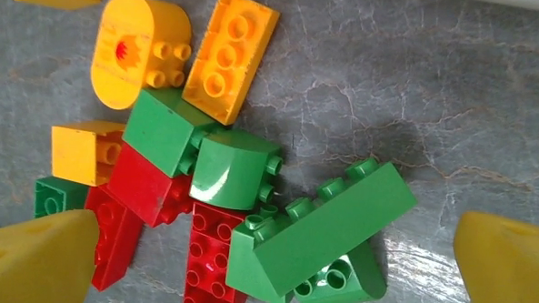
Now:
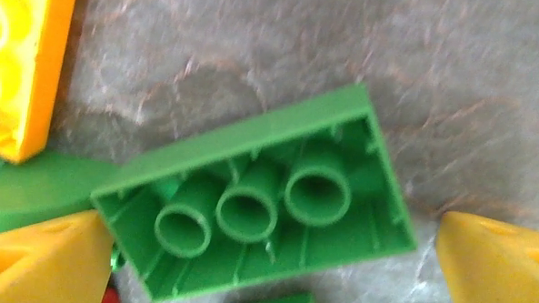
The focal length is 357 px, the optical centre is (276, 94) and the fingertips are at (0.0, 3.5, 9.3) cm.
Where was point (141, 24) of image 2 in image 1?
[292, 62]
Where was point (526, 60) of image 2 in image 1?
[494, 86]
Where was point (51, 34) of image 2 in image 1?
[252, 63]
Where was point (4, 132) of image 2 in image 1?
[222, 110]
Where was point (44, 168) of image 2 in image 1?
[236, 133]
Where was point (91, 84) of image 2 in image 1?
[262, 91]
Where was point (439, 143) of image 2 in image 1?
[448, 132]
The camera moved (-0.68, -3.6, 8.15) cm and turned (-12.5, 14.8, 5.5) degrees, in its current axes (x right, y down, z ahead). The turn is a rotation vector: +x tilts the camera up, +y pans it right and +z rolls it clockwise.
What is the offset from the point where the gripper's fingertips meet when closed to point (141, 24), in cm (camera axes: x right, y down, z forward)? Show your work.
In image 1: (292, 62)
Lens distortion: small
With the camera's turn undone = (292, 62) rotated by (12.5, -14.8, -5.5) degrees = (190, -18)
Disparity in x = 190 − 141 = 49 px
Pixels from centre = 190 − 276 = -86 px
Depth = (focal length × move right − pixels from centre × move ahead) ÷ disparity = (357 × (-0.68) − (-86) × 8.15) ÷ 49 = (-242.76 − (-700.9)) ÷ 49 = 458.14 ÷ 49 = 9.3 cm
Right of the camera = (x − centre x) × depth ÷ focal length = (141 − 276) × 9.3 ÷ 357 = -3.5 cm
Down from the camera = (y − centre y) × depth ÷ focal length = (24 − 94) × 9.3 ÷ 357 = -1.8 cm
Offset = (right, down, depth) − fingertips = (-3.5, -1.8, 9.3) − (0.0, 3.5, 9.3) = (-3.5, -5.3, 0.0) cm
Between the fingers? no
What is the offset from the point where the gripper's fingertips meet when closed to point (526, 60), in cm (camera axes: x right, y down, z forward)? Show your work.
In image 1: (494, 86)
Lens distortion: small
With the camera's turn undone = (494, 86) rotated by (12.5, -14.8, -5.5) degrees = (382, -4)
Disparity in x = 382 − 526 = -144 px
Pixels from centre = 382 − 276 = 106 px
Depth = (focal length × move right − pixels from centre × move ahead) ÷ disparity = (357 × (-0.68) − 106 × 8.15) ÷ (-144) = (-242.76 − 863.9) ÷ (-144) = -1106.66 ÷ (-144) = 7.7 cm
Right of the camera = (x − centre x) × depth ÷ focal length = (526 − 276) × 7.7 ÷ 357 = 5.4 cm
Down from the camera = (y − centre y) × depth ÷ focal length = (60 − 94) × 7.7 ÷ 357 = -0.7 cm
Offset = (right, down, depth) − fingertips = (5.4, -0.7, 7.7) − (0.0, 3.5, 9.3) = (5.4, -4.2, -1.6) cm
Between the fingers? no
